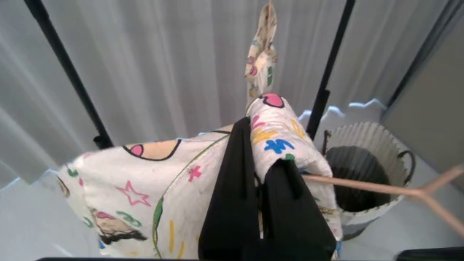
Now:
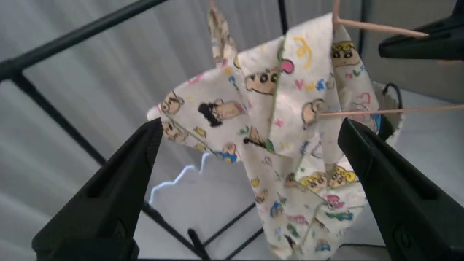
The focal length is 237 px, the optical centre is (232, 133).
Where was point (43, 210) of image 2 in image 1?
[25, 125]
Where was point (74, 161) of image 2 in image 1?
[72, 91]
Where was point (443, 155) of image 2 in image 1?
[425, 236]
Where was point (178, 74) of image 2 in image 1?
[207, 48]
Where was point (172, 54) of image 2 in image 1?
[209, 26]
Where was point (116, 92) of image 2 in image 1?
[138, 41]
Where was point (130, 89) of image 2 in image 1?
[153, 43]
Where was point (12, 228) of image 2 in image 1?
out of view
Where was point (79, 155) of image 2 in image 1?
hidden
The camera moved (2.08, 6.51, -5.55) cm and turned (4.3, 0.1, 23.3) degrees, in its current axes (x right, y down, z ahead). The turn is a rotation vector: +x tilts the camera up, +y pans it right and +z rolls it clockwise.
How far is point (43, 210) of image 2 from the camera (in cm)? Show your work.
In image 1: (25, 125)
Lens distortion: too large to triangulate
Depth ~ 122.4 cm
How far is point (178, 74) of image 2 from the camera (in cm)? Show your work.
In image 1: (207, 48)
Lens distortion: small
With the camera's turn undone = (207, 48) rotated by (-4.3, -0.1, -23.3) degrees = (180, 83)
Disparity in y = 83 - 74 = 9 px, too small to triangulate
Depth ~ 131.3 cm
